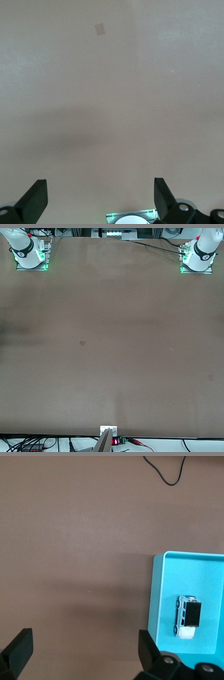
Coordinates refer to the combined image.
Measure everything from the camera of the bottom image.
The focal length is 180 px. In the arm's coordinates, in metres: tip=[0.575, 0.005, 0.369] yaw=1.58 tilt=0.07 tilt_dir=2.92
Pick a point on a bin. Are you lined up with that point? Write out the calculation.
Bin: pixel (158, 591)
Spot straight below the gripper: (92, 583)
Offset right in the image ≈ 0.171 m
Offset up in the image ≈ -0.014 m
Image right, in the arm's axes = (cos(yaw), sin(yaw)) = (cos(1.58), sin(1.58)) = (-0.009, 1.000)
Image up, in the arm's axes = (-sin(yaw), cos(yaw)) = (-1.000, -0.009)
Move = offset right * image right + offset up * image up = 0.171 * (-0.009, 1.000) + (-0.014) * (-1.000, -0.009) = (0.012, 0.171) m
Target = tip + move = (0.575, 0.005) + (0.012, 0.171) = (0.587, 0.176) m
Length of the move = sqrt(0.012^2 + 0.171^2) = 0.171 m
Lined up (within 0.02 m)? 0.171 >= 0.02, so no
